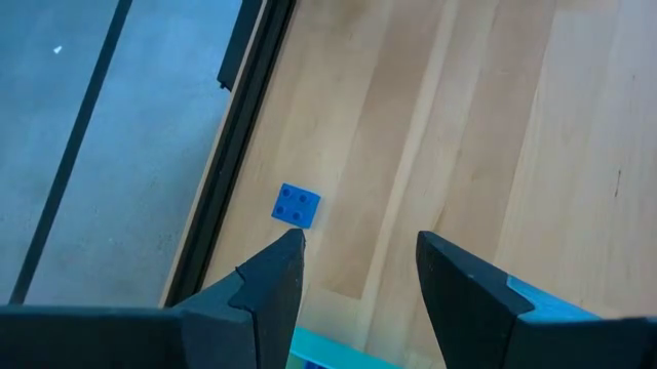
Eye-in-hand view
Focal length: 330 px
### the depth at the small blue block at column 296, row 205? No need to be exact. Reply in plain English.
0.29m or so.

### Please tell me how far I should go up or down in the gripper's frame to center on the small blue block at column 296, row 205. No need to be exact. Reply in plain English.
You'd move 0.06m down.

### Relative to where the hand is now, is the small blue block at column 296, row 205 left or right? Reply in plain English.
It's left for the small blue block at column 296, row 205.

